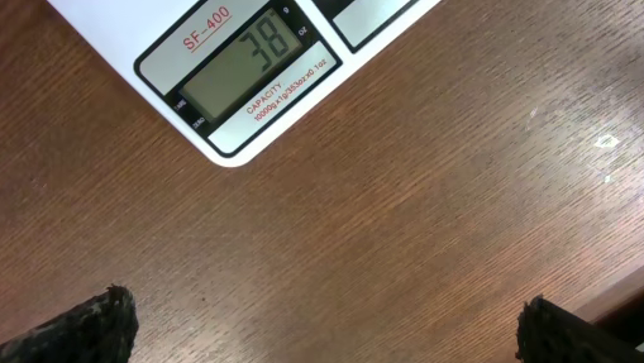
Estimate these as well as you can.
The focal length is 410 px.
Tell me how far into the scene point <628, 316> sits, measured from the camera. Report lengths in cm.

25.0 cm

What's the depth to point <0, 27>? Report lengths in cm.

18.0 cm

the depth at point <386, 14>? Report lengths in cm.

17.1 cm

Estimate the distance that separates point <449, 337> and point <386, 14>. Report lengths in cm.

18.8 cm

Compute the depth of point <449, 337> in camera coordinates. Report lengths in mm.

247 mm

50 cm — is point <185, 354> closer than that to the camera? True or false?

true

